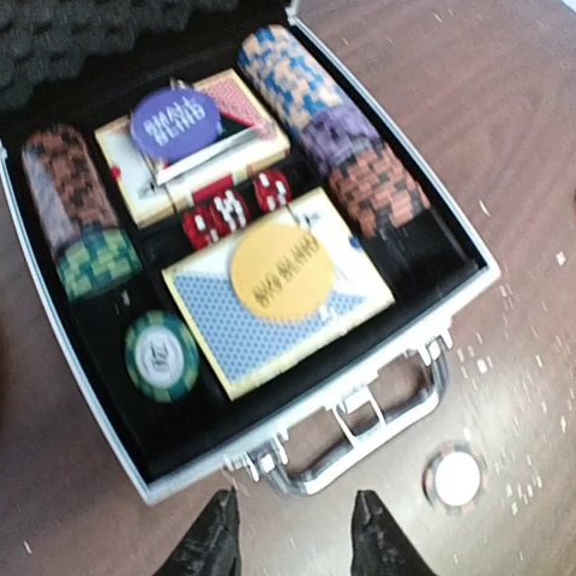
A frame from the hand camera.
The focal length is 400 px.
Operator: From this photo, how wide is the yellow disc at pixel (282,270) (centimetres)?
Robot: About 4.7 centimetres.
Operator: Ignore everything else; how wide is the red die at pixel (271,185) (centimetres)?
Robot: About 1.9 centimetres.
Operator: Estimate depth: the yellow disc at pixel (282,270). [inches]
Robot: About 7.2 inches.
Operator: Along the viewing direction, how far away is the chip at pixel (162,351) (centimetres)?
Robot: About 18.0 centimetres.
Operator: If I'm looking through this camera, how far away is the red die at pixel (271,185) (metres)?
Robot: About 0.204 metres.
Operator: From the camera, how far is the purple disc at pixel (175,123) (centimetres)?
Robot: About 18.5 centimetres.
